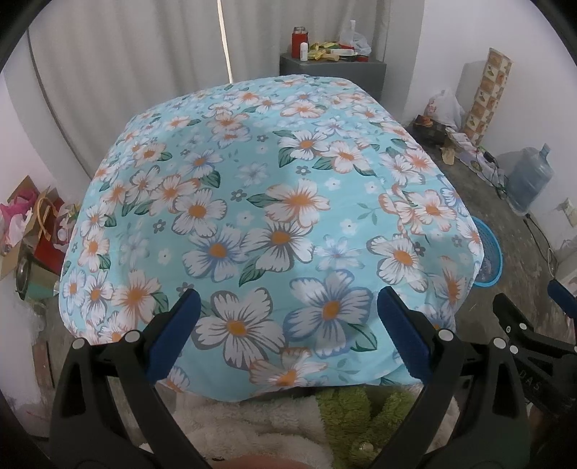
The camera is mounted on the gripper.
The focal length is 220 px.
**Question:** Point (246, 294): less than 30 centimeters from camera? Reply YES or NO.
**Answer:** YES.

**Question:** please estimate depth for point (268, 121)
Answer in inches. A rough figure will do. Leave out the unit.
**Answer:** 13

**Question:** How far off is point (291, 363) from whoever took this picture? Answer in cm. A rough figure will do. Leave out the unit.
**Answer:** 14

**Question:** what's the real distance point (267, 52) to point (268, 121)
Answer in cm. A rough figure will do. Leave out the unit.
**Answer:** 92

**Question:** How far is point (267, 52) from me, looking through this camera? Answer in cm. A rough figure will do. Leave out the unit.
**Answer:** 87

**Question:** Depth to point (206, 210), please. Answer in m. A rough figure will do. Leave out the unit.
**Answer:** 0.23

